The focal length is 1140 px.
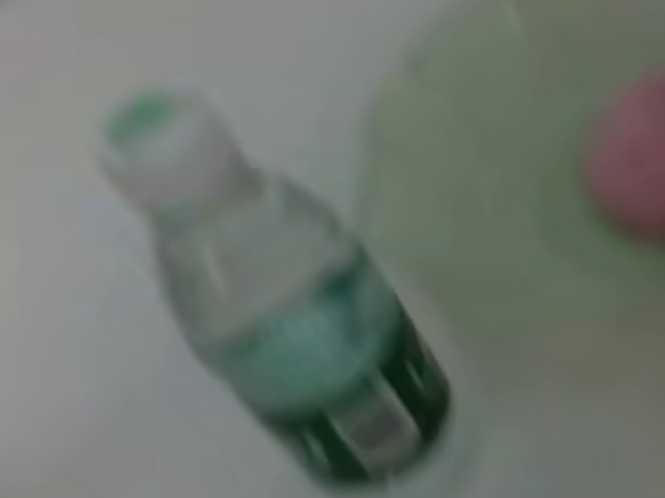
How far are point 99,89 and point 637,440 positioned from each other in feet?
1.374

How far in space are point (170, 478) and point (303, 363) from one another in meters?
0.145

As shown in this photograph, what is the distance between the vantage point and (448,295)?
17.98 inches

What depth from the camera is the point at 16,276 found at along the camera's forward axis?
585 millimetres

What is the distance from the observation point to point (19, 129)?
0.688 meters

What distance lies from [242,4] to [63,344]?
25.2cm

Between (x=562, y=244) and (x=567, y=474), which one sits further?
(x=562, y=244)

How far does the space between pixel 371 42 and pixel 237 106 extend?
3.08 inches

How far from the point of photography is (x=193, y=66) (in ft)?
2.165

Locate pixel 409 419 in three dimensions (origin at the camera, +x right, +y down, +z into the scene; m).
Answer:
(0.024, 0.054, 0.358)

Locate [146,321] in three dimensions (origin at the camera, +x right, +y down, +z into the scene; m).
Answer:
(-0.082, 0.033, 0.522)

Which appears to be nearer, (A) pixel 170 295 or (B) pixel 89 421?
(A) pixel 170 295

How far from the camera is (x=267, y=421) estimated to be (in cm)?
35.1

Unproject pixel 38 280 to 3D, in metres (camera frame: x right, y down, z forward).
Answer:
(-0.141, 0.016, 0.576)

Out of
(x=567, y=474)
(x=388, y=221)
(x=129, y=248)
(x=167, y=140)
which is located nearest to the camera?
(x=167, y=140)

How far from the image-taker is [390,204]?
1.456 ft

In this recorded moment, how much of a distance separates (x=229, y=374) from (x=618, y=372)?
14.4cm

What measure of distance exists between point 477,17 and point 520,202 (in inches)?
3.24

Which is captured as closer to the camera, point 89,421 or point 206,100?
point 89,421

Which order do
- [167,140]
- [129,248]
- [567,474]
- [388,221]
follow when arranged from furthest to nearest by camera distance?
[129,248], [388,221], [567,474], [167,140]

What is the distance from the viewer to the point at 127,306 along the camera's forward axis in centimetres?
53.5

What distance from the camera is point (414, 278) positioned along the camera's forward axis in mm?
469

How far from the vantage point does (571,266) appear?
437 mm
